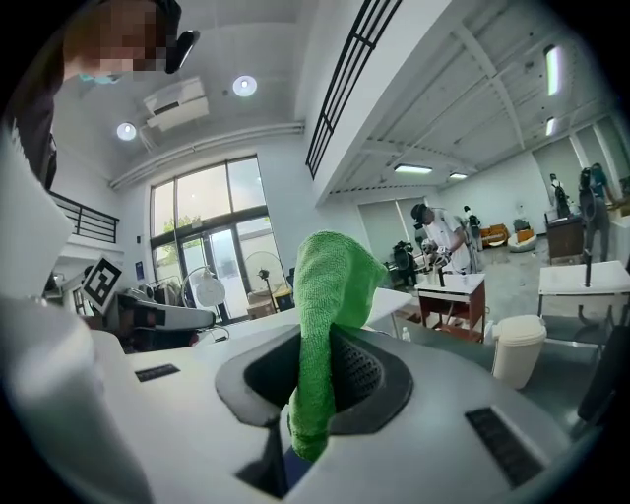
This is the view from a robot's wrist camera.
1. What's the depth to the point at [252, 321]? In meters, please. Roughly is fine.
0.96
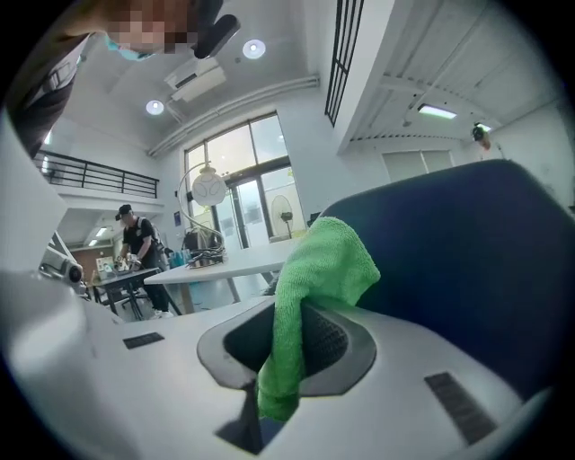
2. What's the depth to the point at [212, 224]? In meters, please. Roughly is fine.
3.76
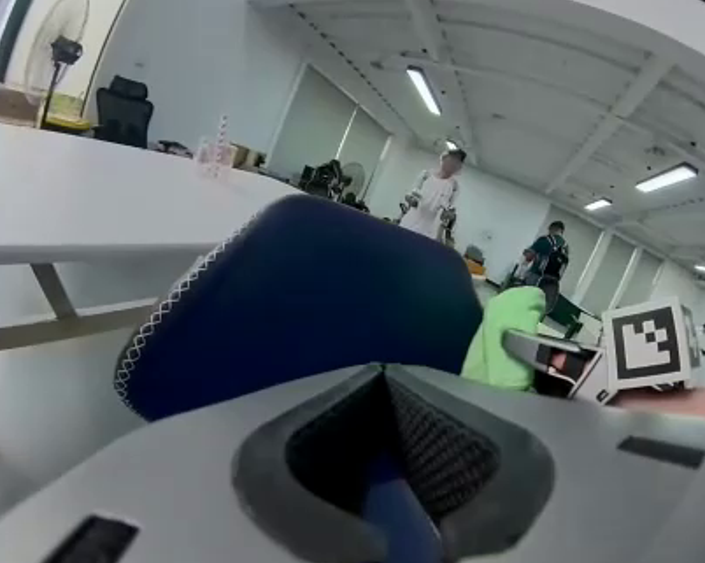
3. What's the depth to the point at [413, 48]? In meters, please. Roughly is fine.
2.31
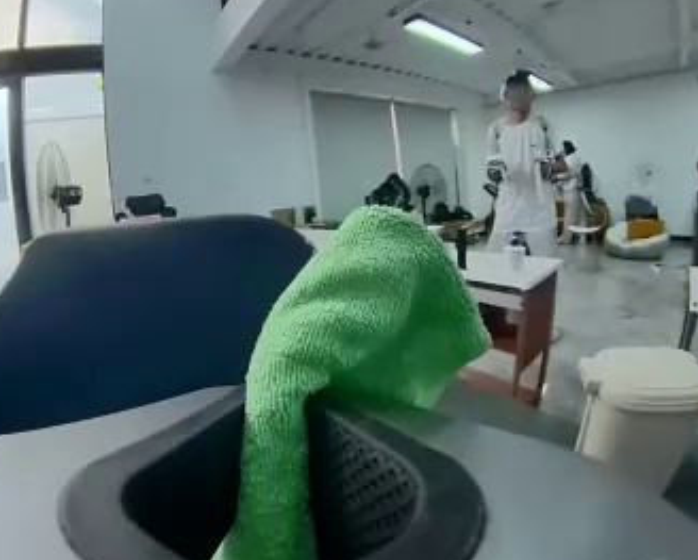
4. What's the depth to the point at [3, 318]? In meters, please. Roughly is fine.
0.19
